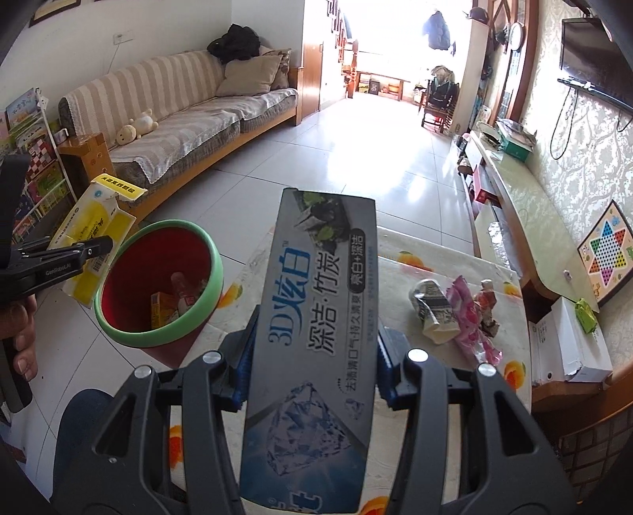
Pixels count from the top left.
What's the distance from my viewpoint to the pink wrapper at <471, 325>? 275 millimeters
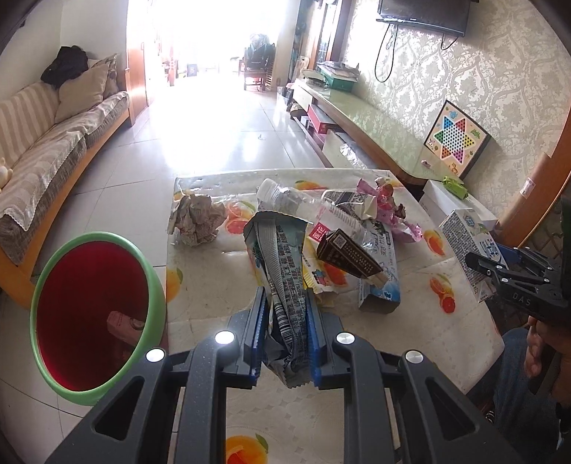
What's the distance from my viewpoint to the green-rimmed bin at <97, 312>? 297 millimeters
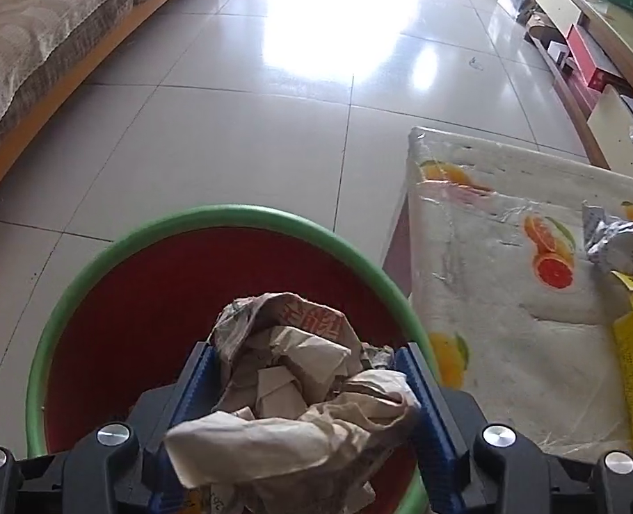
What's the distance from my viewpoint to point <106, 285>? 248 millimeters
